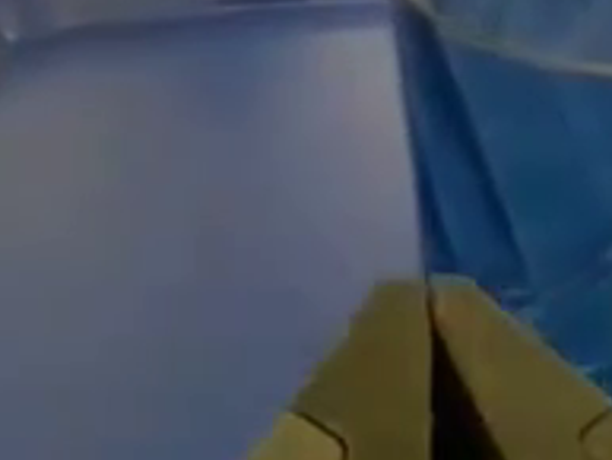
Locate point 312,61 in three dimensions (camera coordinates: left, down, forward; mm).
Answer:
(-2, -62, 377)

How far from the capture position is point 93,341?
28.0cm

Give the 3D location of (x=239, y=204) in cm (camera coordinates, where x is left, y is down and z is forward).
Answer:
(2.0, -0.8, 31.8)

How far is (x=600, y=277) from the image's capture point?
7.64 inches

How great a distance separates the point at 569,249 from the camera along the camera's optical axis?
0.630 feet

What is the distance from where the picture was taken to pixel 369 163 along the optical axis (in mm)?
328

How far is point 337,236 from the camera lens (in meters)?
0.304

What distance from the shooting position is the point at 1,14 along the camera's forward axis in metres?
0.402

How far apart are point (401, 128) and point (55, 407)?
0.145 meters

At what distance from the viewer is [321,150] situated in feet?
1.102

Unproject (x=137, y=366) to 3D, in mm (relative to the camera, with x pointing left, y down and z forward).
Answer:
(44, 35, 273)

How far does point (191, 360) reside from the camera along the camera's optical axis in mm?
272

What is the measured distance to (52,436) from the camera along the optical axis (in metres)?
0.258
